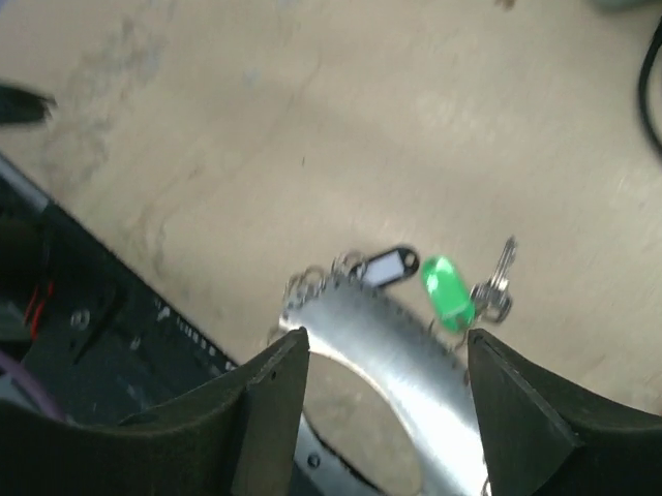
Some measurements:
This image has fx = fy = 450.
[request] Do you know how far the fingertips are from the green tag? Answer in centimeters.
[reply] About 13.6 cm.
